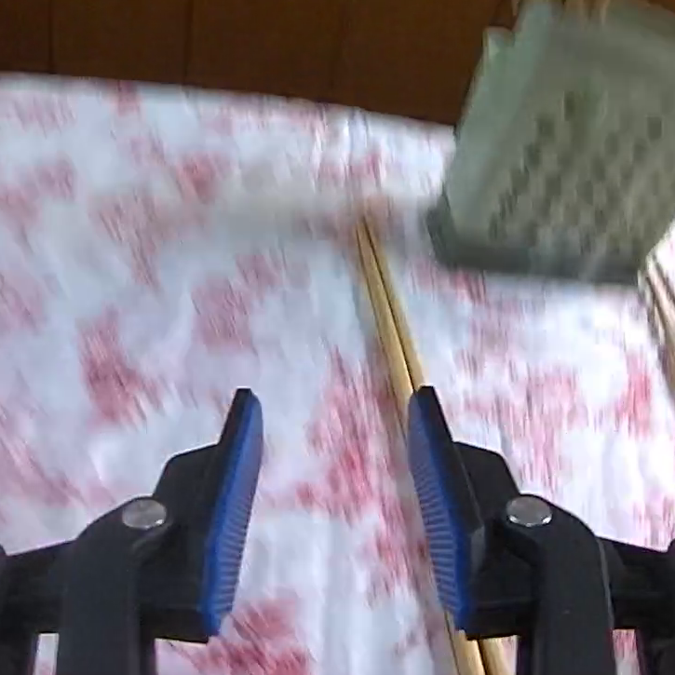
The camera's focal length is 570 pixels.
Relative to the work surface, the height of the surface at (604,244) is 3 cm.
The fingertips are 7 cm off the work surface.
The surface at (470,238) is 2 cm above the work surface.
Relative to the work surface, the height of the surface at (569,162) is 7 cm.
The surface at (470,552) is 10 cm above the work surface.
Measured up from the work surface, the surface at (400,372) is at 0 cm.
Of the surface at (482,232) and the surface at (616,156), the surface at (482,232) is lower.
